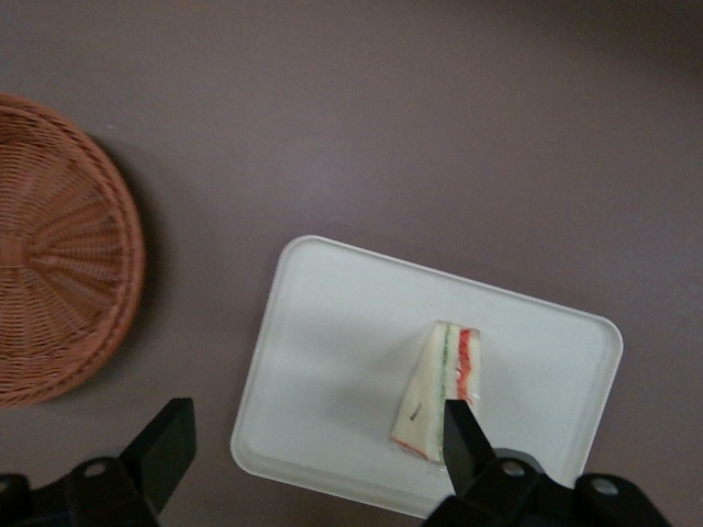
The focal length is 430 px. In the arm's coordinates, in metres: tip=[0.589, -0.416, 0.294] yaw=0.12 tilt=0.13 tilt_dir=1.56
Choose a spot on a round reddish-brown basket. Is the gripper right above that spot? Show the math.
Round reddish-brown basket: pixel (71, 242)
Where the gripper would land: (337, 308)
Offset right in the picture ≈ -0.269 m
Offset up in the picture ≈ 0.073 m
Picture right, in the arm's axes = (cos(yaw), sin(yaw)) = (cos(0.12), sin(0.12)) = (0.993, 0.120)
Picture up, in the arm's axes = (-sin(yaw), cos(yaw)) = (-0.120, 0.993)
Move = offset right × picture right + offset up × picture up = -0.269 × (0.993, 0.120) + 0.073 × (-0.120, 0.993) = (-0.276, 0.040) m
New position = tip + move = (0.589, -0.416) + (-0.276, 0.040) = (0.313, -0.376) m
Distance to move = √((-0.276)² + 0.040²) = 0.279 m
Lined up (within 0.02 m)? 0.279 ≥ 0.02, so no
